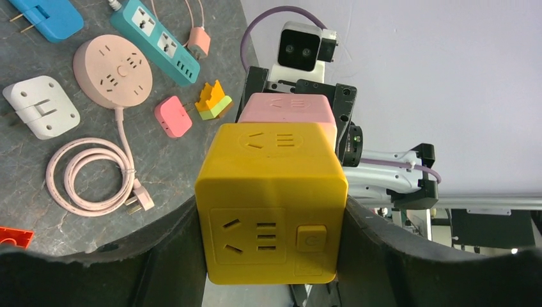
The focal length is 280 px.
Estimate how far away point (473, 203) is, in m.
0.78
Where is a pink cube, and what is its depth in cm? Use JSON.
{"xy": [270, 108], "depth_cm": 17.6}
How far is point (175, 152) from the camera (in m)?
0.50
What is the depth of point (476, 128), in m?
0.70
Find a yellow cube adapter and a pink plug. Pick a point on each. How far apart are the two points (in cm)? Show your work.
Yellow cube adapter: at (271, 185), depth: about 9.7 cm
Pink plug: at (170, 112), depth: about 47.9 cm
Offset in the image plane: about 20.0 cm
Depth offset = 47.9 - 9.7 = 38.2 cm
Straight-line distance = sqrt(offset in the image plane^2 + depth offset^2) = sqrt(20.0^2 + 38.2^2) = 43.1 cm
